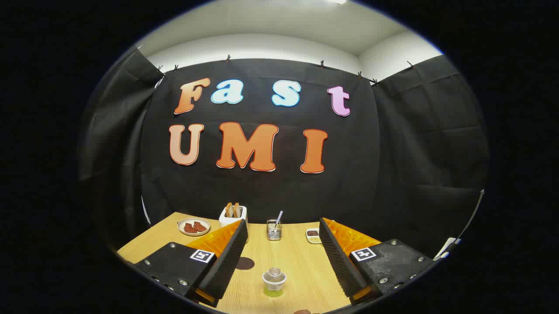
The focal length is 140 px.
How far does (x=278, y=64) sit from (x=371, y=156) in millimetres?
1012

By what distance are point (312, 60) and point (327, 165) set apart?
40.62 inches

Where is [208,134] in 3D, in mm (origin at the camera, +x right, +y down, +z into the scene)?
(-458, -200, 772)

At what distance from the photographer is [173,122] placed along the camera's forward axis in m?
0.771

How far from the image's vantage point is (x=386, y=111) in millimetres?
813

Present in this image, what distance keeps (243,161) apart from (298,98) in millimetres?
558

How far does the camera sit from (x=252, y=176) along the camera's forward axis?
2.582ft

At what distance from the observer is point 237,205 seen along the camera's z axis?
632mm

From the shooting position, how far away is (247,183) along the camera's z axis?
78.7 cm

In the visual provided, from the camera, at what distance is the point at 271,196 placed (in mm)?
795

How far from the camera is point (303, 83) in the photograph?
0.824m

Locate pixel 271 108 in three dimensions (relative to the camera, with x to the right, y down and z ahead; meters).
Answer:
(-0.069, -0.369, 0.798)

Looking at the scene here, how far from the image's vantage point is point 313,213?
809mm

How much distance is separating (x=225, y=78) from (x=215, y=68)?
19.4 cm
